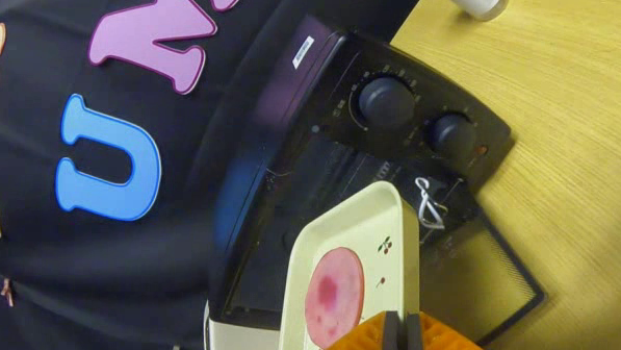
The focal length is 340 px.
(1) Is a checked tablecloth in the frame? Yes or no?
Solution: No.
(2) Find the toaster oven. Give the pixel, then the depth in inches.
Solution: [350, 146], 9.0 inches
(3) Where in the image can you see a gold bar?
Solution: Can't see any gold bar.
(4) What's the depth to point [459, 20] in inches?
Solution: 16.3 inches.
